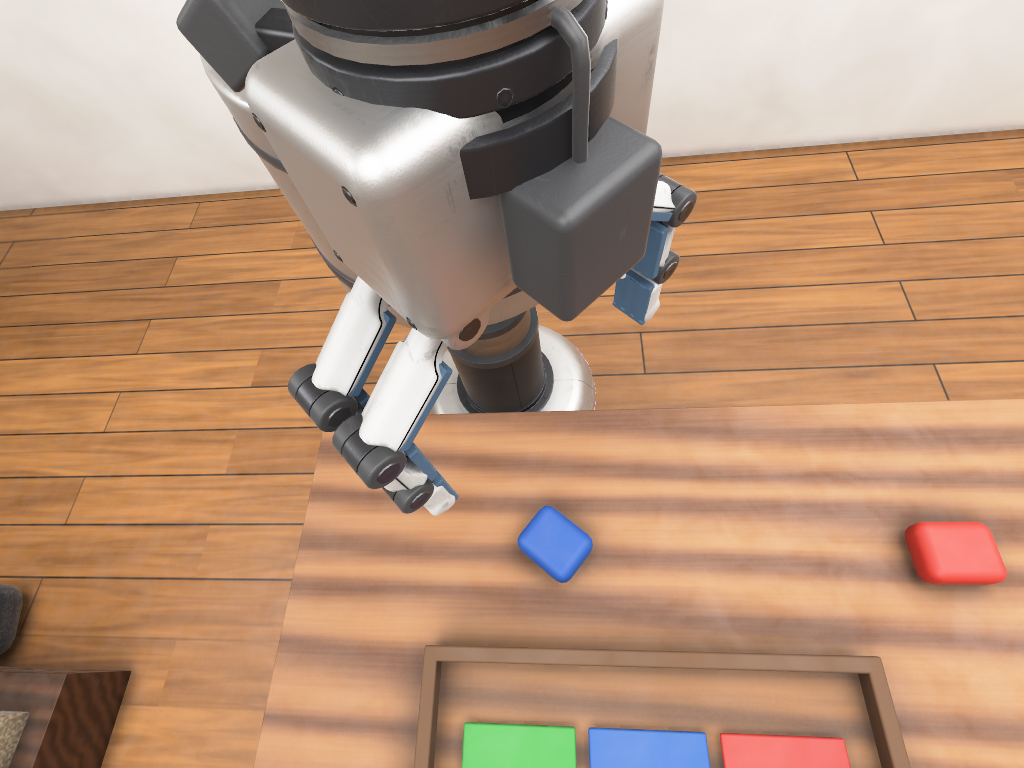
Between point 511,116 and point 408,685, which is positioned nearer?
point 511,116

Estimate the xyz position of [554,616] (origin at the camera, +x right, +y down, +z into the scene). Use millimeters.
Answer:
(38, 210, 461)

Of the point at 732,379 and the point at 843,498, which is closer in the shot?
the point at 843,498

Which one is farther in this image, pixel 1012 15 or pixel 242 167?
pixel 242 167

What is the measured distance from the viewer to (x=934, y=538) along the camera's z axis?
1.405 feet

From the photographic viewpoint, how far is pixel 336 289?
5.671ft

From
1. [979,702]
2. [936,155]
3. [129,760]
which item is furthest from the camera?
[936,155]

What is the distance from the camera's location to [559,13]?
0.085 meters

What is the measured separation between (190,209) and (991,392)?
2.689 metres

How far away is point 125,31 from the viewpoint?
1.496 metres

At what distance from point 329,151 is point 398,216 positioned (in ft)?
0.054

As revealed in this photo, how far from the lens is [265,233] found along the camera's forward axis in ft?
6.216

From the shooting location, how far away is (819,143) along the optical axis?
177.2 centimetres

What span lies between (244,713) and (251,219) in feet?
5.333

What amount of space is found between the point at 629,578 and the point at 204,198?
2245mm

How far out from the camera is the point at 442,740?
0.415 meters

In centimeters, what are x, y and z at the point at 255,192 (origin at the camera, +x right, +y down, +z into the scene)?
(-101.1, -75.5, 200.9)

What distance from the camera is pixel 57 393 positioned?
5.446ft

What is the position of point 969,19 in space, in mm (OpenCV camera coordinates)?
(1273, -1014, 1418)

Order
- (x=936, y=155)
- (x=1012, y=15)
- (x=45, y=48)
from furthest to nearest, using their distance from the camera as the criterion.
(x=936, y=155) → (x=45, y=48) → (x=1012, y=15)

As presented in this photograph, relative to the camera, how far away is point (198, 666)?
1227 mm

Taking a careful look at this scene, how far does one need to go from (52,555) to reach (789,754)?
180.1cm

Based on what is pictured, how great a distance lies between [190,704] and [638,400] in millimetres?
1326
